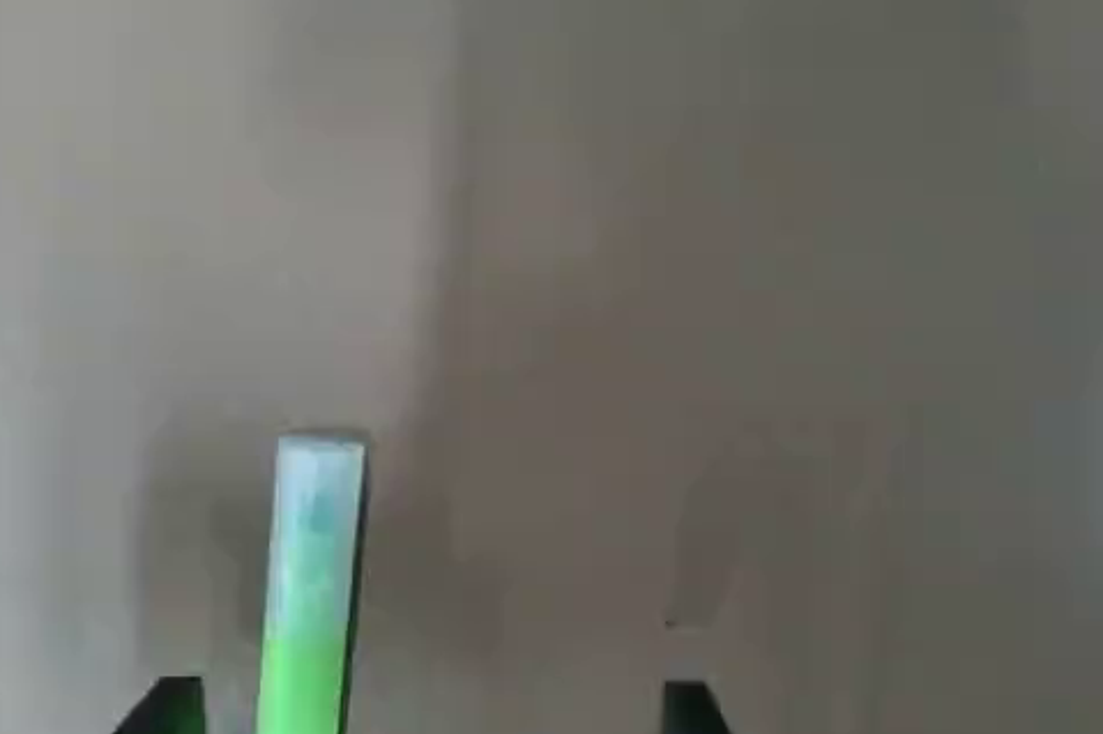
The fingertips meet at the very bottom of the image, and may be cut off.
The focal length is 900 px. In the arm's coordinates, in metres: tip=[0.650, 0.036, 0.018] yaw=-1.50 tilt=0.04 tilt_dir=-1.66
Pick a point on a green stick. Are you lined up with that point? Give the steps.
Green stick: pixel (302, 689)
Spot straight below the gripper: (439, 676)
Error right in the picture ~ -0.024 m
Error up in the picture ~ 0.003 m
Picture right, in the arm's axes = (cos(yaw), sin(yaw)) = (cos(-1.50), sin(-1.50)) = (0.071, -0.997)
Picture up, in the arm's axes = (-sin(yaw), cos(yaw)) = (0.997, 0.071)
Move = error right * picture right + error up * picture up = -0.024 * (0.071, -0.997) + 0.003 * (0.997, 0.071) = (0.001, 0.024) m
New position = tip + move = (0.650, 0.036) + (0.001, 0.024) = (0.651, 0.060) m
Length of the move = sqrt(0.001**2 + 0.024**2) = 0.024 m
Lined up (within 0.02 m)? 0.024 >= 0.02, so no
